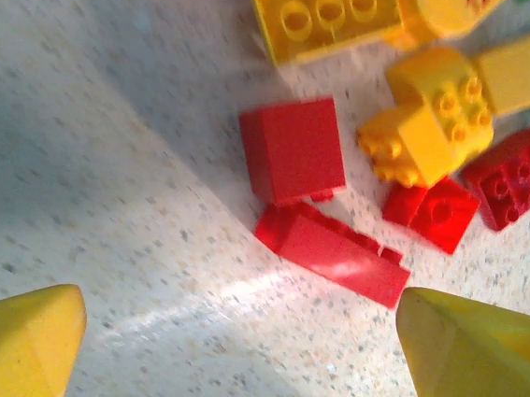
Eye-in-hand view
If a horizontal line swept down the image from its top edge, which would it touch first, the red cube seen at x=293, y=149 or the long red lego seen at x=333, y=252?
the red cube

Which is safer from a crop that removes the bottom part of the photo, the red cube seen at x=293, y=149 or the long red lego seen at x=333, y=252?
the red cube

